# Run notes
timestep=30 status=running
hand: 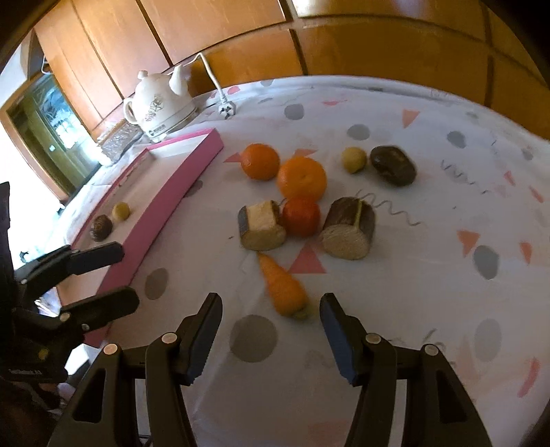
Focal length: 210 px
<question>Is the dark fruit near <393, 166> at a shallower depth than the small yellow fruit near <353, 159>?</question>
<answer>Yes</answer>
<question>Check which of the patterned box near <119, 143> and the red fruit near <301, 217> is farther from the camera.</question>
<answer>the patterned box</answer>
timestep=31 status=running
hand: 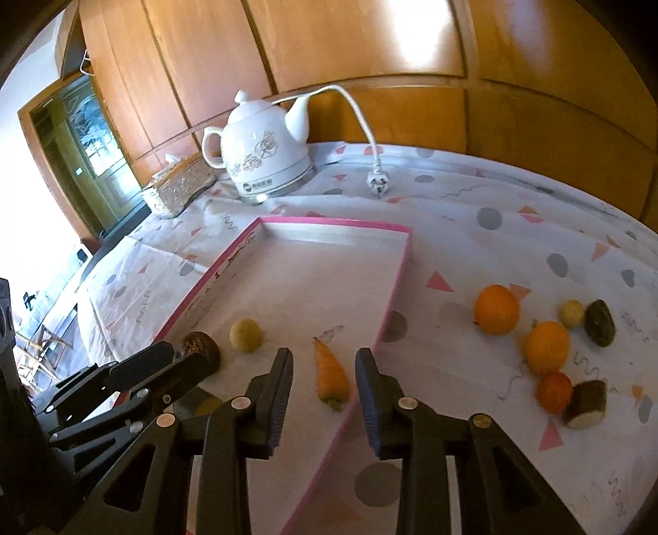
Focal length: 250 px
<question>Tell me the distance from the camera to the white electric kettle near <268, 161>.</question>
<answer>I'd estimate 14.0 inches.</answer>
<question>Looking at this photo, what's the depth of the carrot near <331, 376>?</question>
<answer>It's 6.1 inches away.</answer>
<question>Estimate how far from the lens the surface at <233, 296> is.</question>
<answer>It's about 10.1 inches away.</answer>
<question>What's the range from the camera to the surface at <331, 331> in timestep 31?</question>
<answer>About 7.8 inches.</answer>
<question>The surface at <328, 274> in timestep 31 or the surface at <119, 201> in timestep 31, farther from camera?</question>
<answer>It would be the surface at <119, 201> in timestep 31.</answer>
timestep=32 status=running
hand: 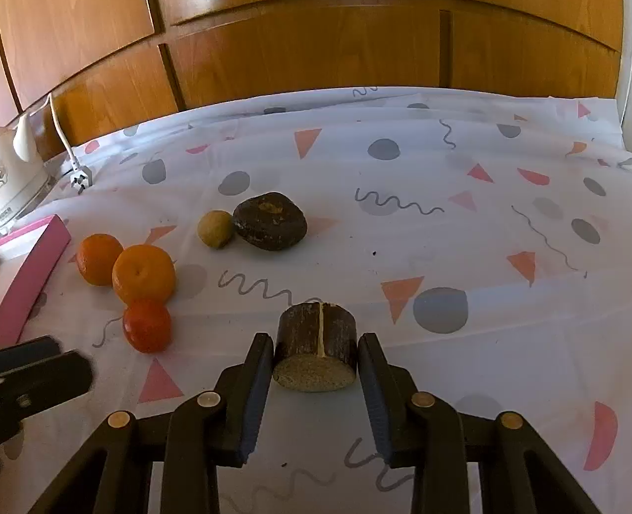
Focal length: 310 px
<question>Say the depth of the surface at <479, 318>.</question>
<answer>I'd say 5.6 inches.</answer>
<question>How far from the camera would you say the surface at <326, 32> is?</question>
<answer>Looks like 12.5 inches.</answer>
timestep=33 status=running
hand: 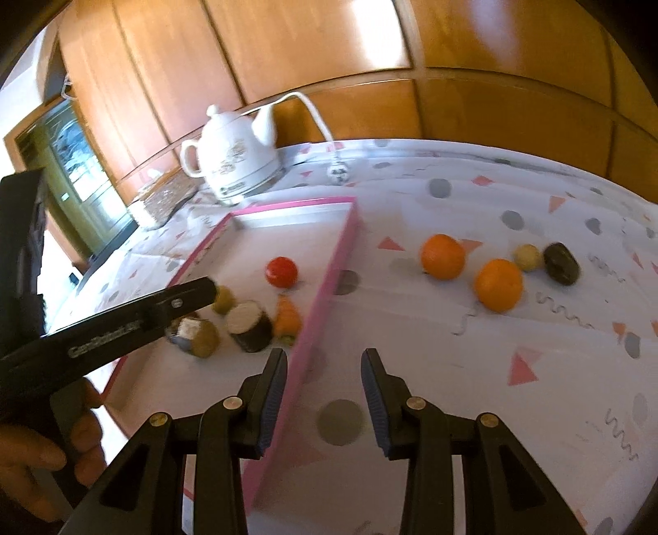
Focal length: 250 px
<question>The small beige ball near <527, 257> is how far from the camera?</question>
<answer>Estimated at 6.8 inches.</answer>
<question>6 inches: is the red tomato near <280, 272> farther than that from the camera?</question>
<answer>Yes</answer>
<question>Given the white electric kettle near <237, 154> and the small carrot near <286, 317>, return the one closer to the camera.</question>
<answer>I'd say the small carrot.</answer>
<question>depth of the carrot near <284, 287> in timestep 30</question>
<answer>The camera is 4.8 inches from the carrot near <284, 287> in timestep 30.</answer>
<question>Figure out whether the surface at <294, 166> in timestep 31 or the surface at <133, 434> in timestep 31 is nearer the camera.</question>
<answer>I'd say the surface at <133, 434> in timestep 31.</answer>
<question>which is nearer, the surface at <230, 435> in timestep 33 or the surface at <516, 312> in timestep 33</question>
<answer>That would be the surface at <230, 435> in timestep 33.</answer>
